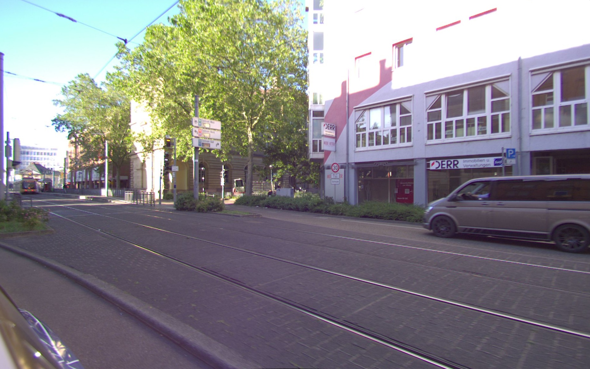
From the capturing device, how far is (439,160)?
18.2 meters

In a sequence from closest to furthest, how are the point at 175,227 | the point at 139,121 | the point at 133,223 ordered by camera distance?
the point at 175,227
the point at 133,223
the point at 139,121

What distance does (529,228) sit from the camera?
7.94m

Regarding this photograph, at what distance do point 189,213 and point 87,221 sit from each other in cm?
454

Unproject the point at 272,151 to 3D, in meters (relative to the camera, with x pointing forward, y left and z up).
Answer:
(39.25, 2.31, 4.04)

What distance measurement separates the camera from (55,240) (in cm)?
740

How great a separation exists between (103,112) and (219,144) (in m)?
42.2

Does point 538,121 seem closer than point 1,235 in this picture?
No

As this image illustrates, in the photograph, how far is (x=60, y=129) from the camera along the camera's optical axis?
158ft

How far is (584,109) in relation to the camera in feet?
38.9

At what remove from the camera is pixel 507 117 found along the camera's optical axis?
13.8 metres

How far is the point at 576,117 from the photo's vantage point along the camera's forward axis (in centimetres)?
1200

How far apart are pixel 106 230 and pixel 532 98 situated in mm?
16937

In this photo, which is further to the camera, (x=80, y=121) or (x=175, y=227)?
(x=80, y=121)

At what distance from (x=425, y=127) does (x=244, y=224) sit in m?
10.9

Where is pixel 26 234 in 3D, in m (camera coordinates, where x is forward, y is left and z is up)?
(8.37, 7.19, -1.36)

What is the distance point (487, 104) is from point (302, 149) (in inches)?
1030

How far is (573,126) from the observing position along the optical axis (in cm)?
1203

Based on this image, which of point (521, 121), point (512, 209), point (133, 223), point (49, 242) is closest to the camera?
point (49, 242)

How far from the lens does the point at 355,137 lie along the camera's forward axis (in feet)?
62.6

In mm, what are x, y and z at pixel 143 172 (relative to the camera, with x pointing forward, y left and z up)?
(43726, 21013, 1506)

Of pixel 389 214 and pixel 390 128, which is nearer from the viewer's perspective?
pixel 389 214

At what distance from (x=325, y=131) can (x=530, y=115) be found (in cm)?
1017
